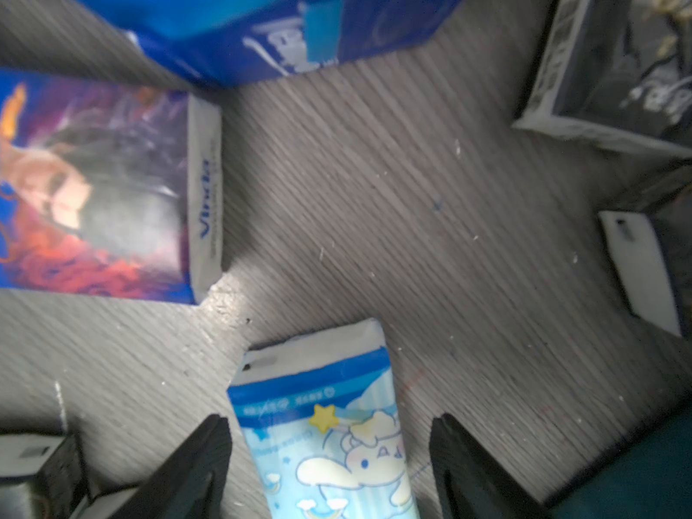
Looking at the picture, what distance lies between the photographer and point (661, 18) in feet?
0.24

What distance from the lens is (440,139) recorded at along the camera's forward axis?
97mm

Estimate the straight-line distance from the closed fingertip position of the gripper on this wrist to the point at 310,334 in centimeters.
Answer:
3.0

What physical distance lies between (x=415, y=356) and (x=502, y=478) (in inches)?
2.17

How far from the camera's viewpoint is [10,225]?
6.7 centimetres

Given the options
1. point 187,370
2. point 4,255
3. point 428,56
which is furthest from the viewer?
point 187,370

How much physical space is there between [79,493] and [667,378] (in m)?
0.24

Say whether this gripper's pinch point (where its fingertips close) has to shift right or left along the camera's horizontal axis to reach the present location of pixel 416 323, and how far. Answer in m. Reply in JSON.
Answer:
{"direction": "right", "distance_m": 0.029}

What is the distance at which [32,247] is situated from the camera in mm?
68

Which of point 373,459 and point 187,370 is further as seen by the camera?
point 187,370

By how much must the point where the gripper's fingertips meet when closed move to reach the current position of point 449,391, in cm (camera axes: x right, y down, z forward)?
(4.5, 0.0, 2.6)

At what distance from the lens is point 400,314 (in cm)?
11.1

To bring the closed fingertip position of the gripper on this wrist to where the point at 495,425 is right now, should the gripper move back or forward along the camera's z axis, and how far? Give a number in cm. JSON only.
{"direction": "forward", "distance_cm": 3.1}

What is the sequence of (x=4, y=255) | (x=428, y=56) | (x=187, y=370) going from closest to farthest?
(x=4, y=255), (x=428, y=56), (x=187, y=370)

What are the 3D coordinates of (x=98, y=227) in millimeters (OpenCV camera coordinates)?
(-60, -7, 69)

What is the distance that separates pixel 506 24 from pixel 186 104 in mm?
95

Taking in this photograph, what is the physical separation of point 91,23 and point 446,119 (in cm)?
10.9

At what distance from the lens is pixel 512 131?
0.10 metres

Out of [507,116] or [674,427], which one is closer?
[507,116]

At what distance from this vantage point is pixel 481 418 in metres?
0.12

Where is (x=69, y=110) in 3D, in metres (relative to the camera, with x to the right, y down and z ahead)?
(-0.061, -0.031, 0.062)

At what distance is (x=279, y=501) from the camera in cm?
9.1

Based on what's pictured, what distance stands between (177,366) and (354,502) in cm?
7.8

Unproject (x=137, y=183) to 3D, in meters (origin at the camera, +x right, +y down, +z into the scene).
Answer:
(-0.049, -0.017, 0.067)

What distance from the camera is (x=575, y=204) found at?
10.5cm

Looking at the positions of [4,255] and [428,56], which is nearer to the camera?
[4,255]

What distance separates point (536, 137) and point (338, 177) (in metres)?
0.07
